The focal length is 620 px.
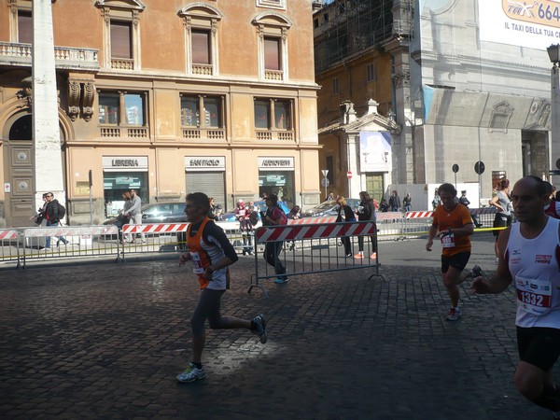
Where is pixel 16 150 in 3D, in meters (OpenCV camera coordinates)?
(-12.56, -2.82, 29.56)

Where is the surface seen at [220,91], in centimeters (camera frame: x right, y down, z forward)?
(-325, -647, 3403)

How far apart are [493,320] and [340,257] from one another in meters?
6.77

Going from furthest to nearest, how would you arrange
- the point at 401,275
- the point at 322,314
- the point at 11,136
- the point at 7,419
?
the point at 11,136 > the point at 401,275 > the point at 322,314 > the point at 7,419

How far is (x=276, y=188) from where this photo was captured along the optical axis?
36125mm

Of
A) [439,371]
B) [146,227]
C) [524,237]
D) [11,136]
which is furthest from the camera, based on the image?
[11,136]

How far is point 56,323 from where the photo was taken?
28.3ft

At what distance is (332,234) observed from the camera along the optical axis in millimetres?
12469

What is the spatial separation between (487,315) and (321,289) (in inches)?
137

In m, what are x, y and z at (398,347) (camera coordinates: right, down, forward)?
(1.28, 1.49, 6.71)

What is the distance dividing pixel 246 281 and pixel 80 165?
66.1 ft

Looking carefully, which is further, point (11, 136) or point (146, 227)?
point (11, 136)

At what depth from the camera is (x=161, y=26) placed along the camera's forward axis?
32594 mm

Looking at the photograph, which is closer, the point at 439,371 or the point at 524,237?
the point at 524,237

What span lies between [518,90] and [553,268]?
142ft

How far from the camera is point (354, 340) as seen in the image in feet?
23.4

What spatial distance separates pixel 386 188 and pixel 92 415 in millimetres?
37638

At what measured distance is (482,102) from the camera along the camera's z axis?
136ft

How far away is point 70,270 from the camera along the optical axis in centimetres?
1587

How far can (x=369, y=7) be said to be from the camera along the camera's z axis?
44188 millimetres

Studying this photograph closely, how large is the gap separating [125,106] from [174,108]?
2.49m

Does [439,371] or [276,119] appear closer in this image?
[439,371]

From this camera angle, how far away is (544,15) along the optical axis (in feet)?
145
